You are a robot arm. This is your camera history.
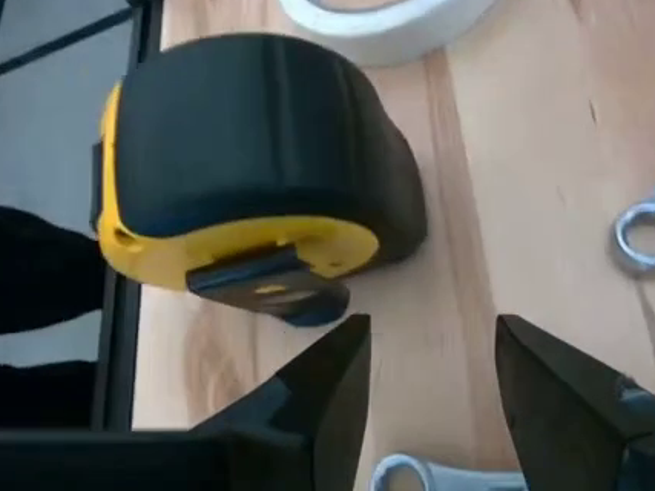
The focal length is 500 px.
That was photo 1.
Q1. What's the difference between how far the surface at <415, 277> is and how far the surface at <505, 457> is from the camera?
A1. ~2.9cm.

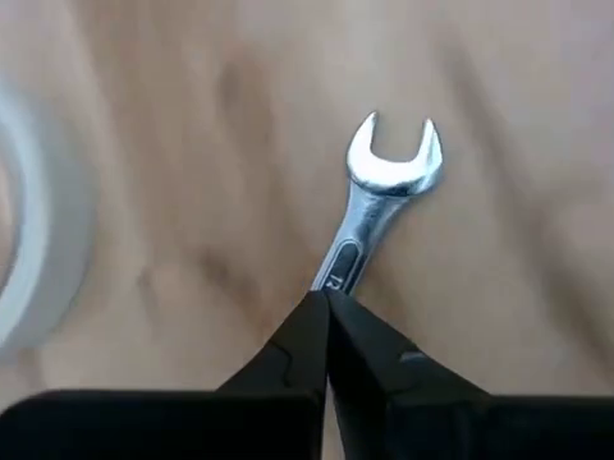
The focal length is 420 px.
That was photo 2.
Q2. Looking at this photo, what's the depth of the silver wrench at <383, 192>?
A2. ~11.2cm.

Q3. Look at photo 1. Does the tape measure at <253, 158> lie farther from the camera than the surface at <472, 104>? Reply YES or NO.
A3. NO.

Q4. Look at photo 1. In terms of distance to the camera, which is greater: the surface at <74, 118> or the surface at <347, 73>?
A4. The surface at <74, 118>.

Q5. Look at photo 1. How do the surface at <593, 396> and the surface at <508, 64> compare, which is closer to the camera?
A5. The surface at <593, 396>.

